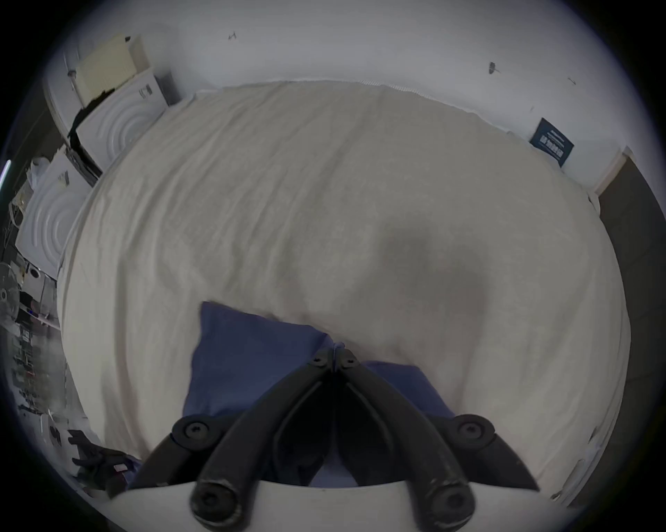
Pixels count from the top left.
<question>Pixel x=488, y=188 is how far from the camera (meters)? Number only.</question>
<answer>0.210</answer>
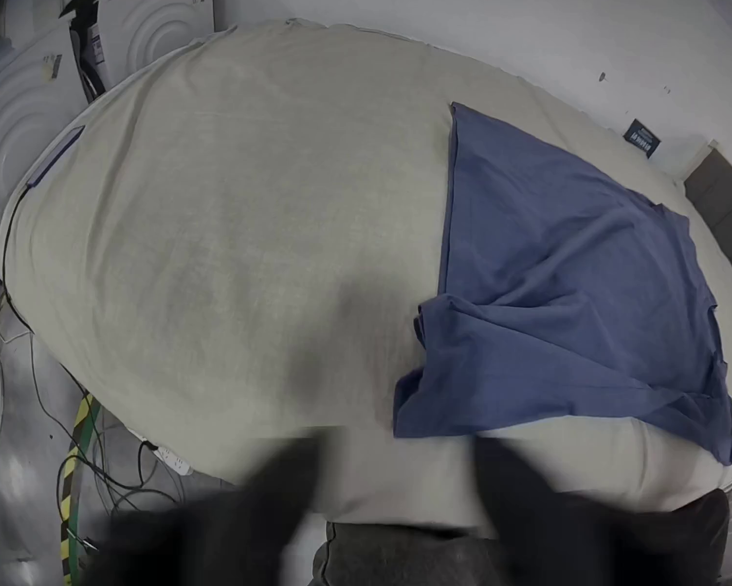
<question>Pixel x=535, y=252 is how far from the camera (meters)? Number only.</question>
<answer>0.198</answer>
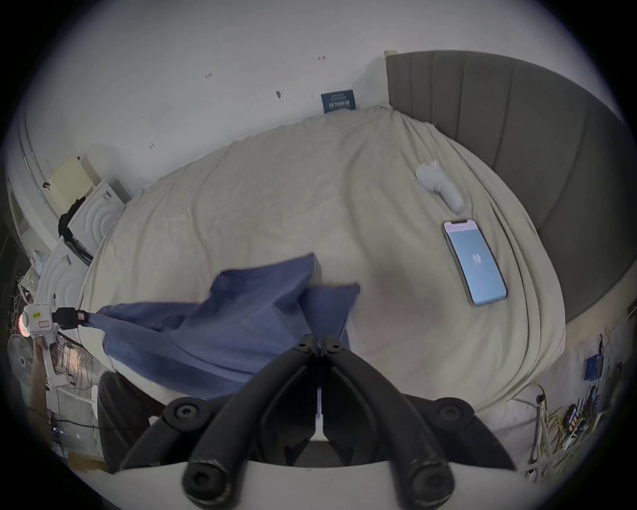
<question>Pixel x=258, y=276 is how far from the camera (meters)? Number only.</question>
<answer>0.278</answer>
